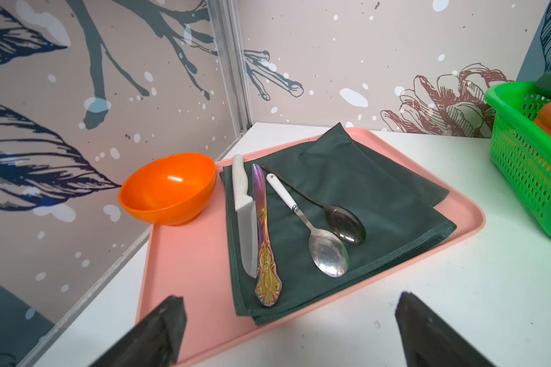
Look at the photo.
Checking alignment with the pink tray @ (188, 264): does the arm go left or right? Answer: left
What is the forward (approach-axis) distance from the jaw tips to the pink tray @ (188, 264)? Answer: 4.7 inches
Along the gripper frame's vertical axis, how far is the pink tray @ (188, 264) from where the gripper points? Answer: down by 4.3 inches
